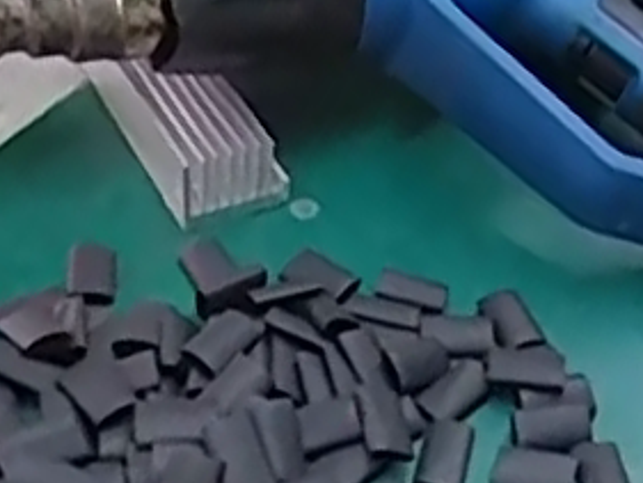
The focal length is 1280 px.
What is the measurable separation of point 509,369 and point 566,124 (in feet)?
0.303

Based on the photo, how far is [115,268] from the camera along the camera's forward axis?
45.1cm

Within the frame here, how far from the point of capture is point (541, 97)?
0.450m

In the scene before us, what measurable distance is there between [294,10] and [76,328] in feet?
0.443

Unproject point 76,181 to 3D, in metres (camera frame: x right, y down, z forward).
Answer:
(-0.092, -0.022, 0.488)

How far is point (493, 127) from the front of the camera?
471mm

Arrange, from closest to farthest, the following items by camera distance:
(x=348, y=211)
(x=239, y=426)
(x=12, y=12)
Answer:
(x=239, y=426) < (x=12, y=12) < (x=348, y=211)

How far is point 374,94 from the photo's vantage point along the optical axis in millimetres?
515

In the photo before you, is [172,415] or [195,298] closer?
[172,415]

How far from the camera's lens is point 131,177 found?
0.492 meters

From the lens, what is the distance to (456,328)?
0.432 meters

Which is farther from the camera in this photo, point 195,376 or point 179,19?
point 179,19

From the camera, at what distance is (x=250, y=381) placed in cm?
39.7

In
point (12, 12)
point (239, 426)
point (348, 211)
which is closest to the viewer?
point (239, 426)

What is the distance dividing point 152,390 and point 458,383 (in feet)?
0.317

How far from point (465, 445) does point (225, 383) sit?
76 mm

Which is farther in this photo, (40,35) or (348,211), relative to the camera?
(348,211)

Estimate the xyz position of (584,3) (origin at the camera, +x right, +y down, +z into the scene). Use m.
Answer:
(0.105, -0.095, 0.504)

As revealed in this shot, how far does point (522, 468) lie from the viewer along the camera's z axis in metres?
0.392

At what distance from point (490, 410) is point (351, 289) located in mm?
70

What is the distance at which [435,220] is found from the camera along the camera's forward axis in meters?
0.480

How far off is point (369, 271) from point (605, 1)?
0.504 ft

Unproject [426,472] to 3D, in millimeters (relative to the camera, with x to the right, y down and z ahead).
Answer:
(32, 70, 389)
